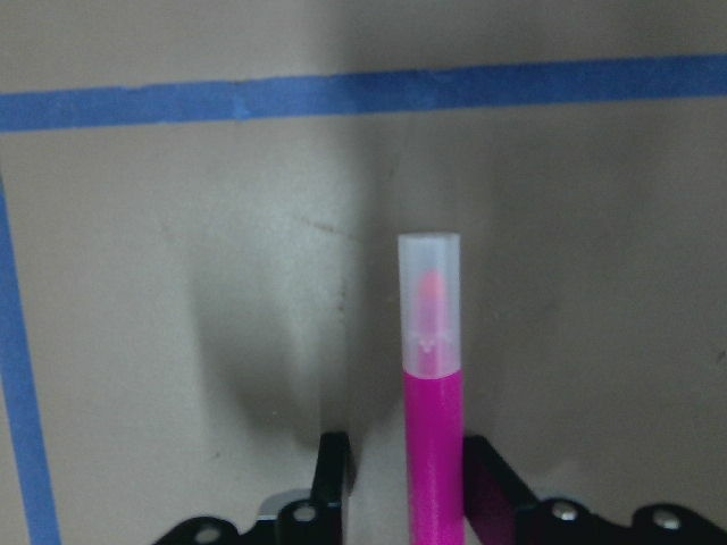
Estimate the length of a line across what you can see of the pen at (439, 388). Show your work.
Real span ≈ 1.5 cm
Edge pixels: (404, 389), (461, 388)
Apparent span = √((461 − 404)² + (389 − 388)²) = 57 px
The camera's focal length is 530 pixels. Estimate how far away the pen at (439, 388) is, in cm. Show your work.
Distance = focal length × real span ÷ apparent span = 530 × 1.5 ÷ 57 = 13.9 cm
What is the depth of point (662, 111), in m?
0.133
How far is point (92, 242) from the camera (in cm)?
14.5
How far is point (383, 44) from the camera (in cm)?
13.3
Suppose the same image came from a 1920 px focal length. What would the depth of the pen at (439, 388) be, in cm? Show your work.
Distance = focal length × real span ÷ apparent span = 1920 × 1.5 ÷ 57 = 50.5 cm
